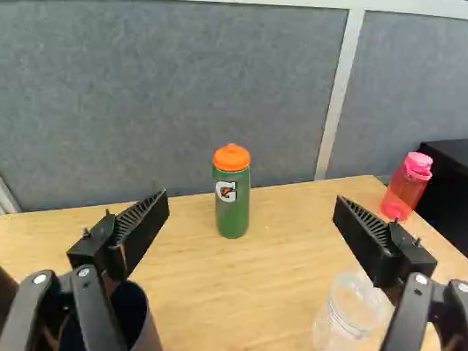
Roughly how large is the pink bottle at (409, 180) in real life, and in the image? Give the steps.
Physical size: about 17.8 cm
Opposite edges: (390, 218), (423, 153)
Apparent size = sqrt((423 - 390)^2 + (218 - 153)^2) = 73 px
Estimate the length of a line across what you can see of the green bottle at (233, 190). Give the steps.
Physical size: about 7.0 cm
Opposite edges: (214, 190), (249, 190)
Apparent size = 249 - 214 = 35 px
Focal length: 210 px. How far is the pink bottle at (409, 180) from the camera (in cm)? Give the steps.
Depth = focal length * physical size / apparent size = 210 * 17.8 / 73 = 51.2 cm
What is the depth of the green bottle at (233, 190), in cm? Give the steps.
Depth = focal length * physical size / apparent size = 210 * 7.0 / 35 = 42.0 cm
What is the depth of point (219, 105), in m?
0.517
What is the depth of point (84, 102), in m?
0.450
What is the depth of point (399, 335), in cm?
7.9
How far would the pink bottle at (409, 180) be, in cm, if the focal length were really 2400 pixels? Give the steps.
Depth = focal length * physical size / apparent size = 2400 * 17.8 / 73 = 585.2 cm
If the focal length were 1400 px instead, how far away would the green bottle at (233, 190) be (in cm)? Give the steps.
Depth = focal length * physical size / apparent size = 1400 * 7.0 / 35 = 280.0 cm
